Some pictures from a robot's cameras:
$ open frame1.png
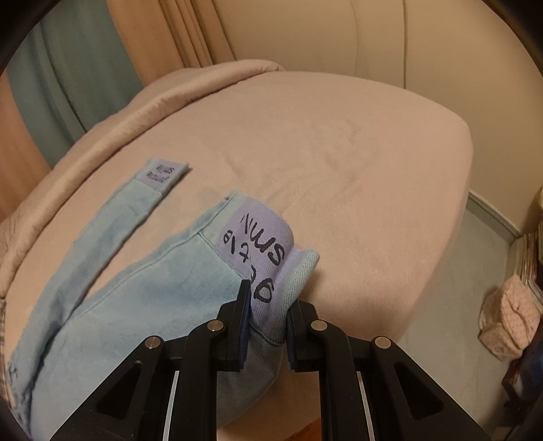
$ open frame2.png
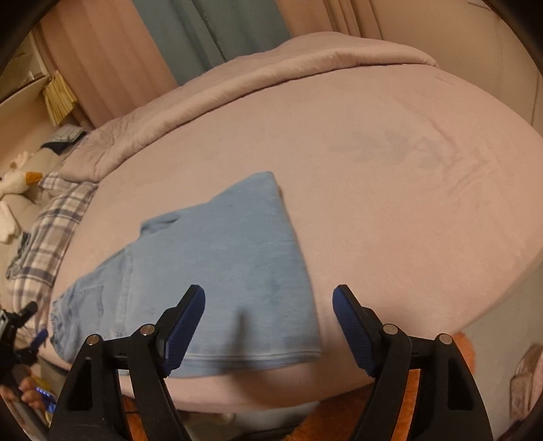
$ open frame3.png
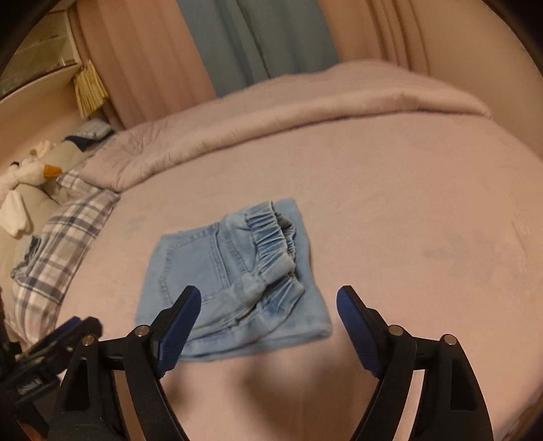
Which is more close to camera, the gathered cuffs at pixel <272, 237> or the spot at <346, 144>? The gathered cuffs at pixel <272, 237> is closer.
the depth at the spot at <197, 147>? It's 57.3 cm away.
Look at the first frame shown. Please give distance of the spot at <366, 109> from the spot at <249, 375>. The distance is about 33.5 cm.
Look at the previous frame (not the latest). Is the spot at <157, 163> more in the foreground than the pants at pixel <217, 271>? No.
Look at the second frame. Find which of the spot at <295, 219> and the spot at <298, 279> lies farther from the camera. The spot at <295, 219> is the more distant one.
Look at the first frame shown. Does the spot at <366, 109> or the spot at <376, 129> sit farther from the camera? the spot at <366, 109>
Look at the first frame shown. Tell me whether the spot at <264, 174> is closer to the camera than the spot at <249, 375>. No.
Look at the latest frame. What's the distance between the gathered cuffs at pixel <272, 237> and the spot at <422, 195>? My estimate is 21.6 cm.
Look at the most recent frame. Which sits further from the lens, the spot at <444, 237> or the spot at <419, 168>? Looks like the spot at <419, 168>.
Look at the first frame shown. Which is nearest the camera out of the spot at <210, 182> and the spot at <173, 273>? I'd say the spot at <173, 273>.
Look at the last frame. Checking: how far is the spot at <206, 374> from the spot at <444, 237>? Somewhere around 28.9 cm.
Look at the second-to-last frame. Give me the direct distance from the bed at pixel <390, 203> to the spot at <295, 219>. It's about 9.0 cm.
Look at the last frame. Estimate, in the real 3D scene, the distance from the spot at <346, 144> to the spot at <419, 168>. ~15.9 cm
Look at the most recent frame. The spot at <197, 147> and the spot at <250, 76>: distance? ~76.7 cm
